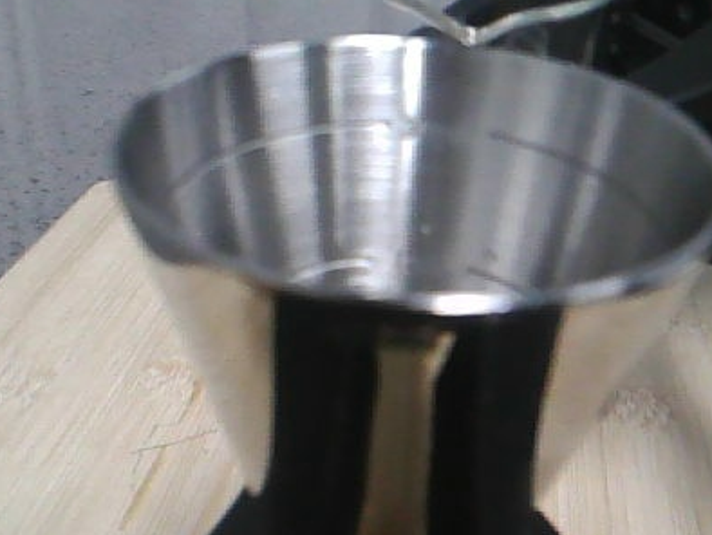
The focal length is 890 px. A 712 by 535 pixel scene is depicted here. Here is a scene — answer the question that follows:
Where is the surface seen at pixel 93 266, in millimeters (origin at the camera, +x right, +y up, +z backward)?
(-81, 0, -278)

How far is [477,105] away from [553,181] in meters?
0.01

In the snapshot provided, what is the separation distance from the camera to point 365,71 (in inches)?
3.30

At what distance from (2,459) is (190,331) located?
0.16m

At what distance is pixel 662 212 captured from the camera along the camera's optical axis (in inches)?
2.83

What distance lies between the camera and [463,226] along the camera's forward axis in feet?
0.28

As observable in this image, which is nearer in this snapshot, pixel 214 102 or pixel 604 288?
pixel 604 288

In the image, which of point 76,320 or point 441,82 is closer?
point 441,82

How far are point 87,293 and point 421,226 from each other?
199 millimetres

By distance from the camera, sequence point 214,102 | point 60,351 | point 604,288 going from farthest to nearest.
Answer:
1. point 60,351
2. point 214,102
3. point 604,288

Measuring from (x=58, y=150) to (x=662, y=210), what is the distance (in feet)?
1.15

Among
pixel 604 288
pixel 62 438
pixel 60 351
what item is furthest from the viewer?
pixel 60 351

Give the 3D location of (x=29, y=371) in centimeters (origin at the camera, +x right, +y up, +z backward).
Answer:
(-8.4, -2.7, -23.4)

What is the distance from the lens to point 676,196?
2.77 inches

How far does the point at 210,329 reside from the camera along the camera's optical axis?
6.0 centimetres

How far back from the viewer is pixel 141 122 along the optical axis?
7.0cm

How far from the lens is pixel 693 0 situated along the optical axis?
204 mm

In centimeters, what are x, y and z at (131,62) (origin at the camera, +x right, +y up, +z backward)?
(-12.0, 11.0, -48.0)

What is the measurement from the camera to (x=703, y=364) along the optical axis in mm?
253

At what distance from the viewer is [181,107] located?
0.245 ft

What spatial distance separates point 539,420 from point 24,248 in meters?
0.29

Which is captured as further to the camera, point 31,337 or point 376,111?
point 31,337

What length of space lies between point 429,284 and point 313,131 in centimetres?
1.9
